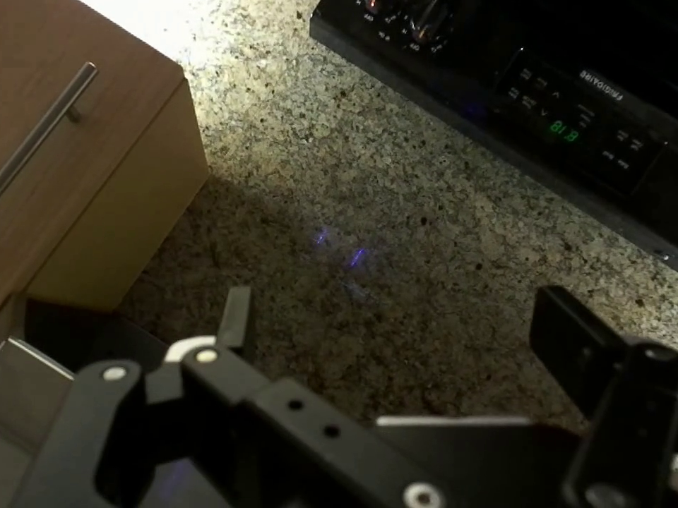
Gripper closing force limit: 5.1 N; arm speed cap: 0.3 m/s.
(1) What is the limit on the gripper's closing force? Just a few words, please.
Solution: 5.1 N
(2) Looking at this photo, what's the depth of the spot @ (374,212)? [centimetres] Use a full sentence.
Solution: The range from the camera to the spot @ (374,212) is 77.3cm.
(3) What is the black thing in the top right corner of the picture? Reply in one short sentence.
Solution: It is a black stove with knobs and a control panel.
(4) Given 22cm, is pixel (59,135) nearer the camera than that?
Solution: no
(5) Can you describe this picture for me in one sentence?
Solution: An open dark gripper is held over a speckled granite surface in a kitchen, with a black stove at the upper right and a wooden cabinet or drawer front with a metal handle at the left.
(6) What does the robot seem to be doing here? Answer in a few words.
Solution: Hovering with an open, empty gripper
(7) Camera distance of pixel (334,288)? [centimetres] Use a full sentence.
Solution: The scene depth at pixel (334,288) is 75.4cm.
